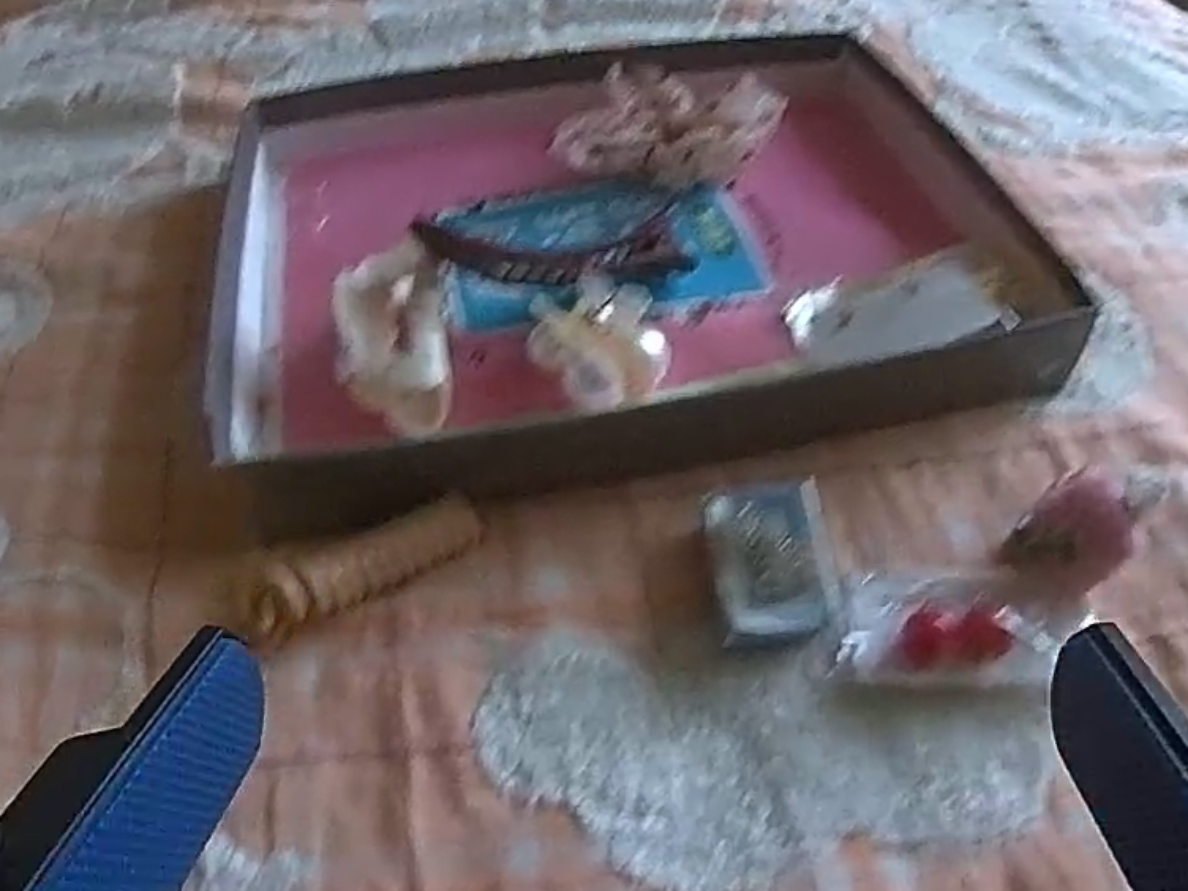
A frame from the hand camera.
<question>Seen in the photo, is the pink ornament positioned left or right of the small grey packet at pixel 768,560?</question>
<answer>Right</answer>
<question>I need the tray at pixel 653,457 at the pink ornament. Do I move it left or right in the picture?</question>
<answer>Right</answer>
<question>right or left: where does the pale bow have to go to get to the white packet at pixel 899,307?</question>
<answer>Right</answer>
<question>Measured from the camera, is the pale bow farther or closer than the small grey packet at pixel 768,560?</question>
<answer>Farther</answer>
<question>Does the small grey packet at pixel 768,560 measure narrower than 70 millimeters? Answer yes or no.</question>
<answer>Yes</answer>
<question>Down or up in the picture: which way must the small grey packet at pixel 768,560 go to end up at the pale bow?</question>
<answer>Up</answer>
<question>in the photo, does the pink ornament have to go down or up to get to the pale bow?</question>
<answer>Up</answer>
